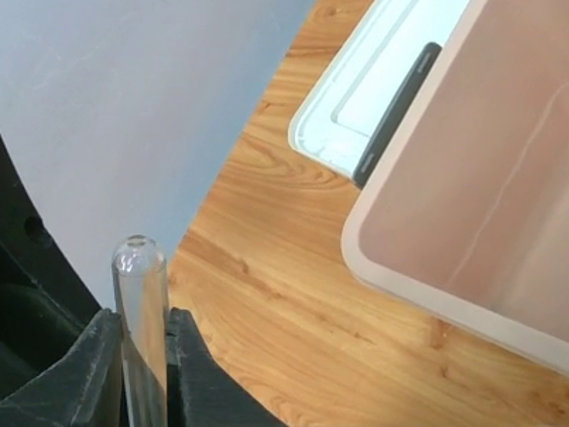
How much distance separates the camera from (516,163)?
44.3 cm

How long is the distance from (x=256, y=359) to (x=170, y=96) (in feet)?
1.033

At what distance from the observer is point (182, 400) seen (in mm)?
87

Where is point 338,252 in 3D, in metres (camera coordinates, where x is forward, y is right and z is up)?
(0.549, 0.044, -0.035)

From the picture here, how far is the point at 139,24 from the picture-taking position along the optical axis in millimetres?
637

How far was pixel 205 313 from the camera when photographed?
0.613 metres

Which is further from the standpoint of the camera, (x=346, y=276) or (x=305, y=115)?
(x=305, y=115)

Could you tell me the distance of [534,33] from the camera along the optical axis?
0.413 metres

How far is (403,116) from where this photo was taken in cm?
40.4

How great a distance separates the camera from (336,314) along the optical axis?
1.710 feet

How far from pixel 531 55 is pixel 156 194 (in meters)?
0.422

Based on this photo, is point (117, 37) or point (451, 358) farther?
point (117, 37)

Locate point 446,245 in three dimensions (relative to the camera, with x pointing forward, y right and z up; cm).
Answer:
(41.7, 10.2, -2.1)

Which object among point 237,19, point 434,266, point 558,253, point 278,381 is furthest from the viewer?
point 237,19

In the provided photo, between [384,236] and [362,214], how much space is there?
0.88 inches

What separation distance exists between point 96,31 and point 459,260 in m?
0.414

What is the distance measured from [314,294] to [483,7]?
0.264 m

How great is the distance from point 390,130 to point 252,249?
24.8 cm

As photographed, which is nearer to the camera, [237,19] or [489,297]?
[489,297]

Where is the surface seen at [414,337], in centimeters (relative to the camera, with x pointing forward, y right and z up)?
(47.4, 9.4, -9.3)

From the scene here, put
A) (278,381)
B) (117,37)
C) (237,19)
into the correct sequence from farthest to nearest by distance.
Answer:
(237,19) > (117,37) > (278,381)

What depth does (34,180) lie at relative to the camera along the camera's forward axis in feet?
1.960

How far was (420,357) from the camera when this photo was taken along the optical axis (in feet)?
1.520
